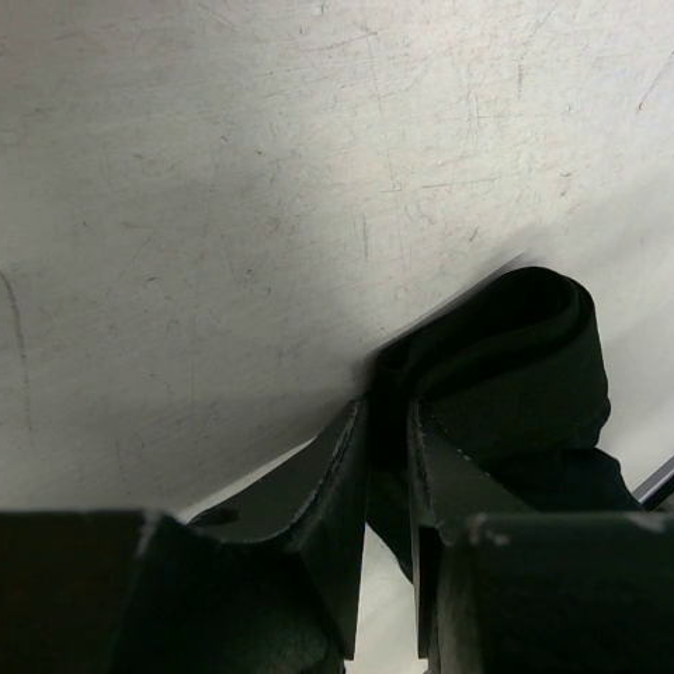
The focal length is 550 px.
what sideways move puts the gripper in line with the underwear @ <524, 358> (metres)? 0.038 metres to the right.
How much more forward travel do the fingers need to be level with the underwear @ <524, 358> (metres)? 0.015 metres.
